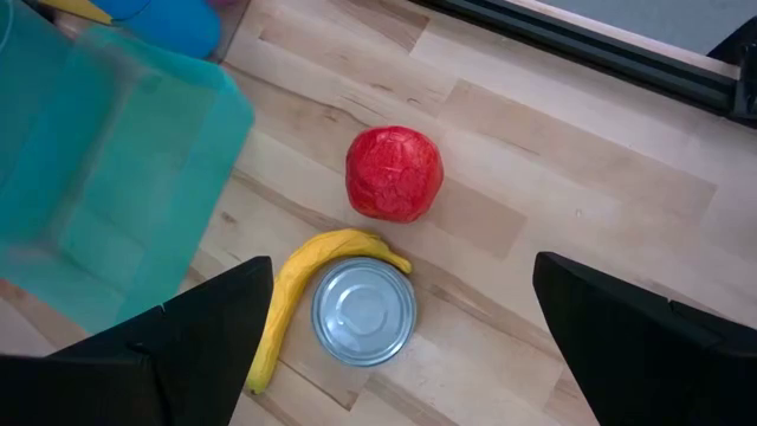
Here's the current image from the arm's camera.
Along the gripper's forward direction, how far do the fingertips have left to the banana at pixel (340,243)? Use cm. ~19.8 centimeters.
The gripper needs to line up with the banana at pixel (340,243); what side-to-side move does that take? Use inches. Left 1.6 inches.
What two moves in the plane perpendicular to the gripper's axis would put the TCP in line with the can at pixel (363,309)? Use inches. Left 0.8 inches and down 5.0 inches.
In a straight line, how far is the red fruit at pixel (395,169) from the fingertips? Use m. ~0.174 meters.
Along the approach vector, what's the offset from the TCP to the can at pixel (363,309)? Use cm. ~16.8 centimeters.
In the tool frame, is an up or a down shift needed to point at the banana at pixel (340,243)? Down.
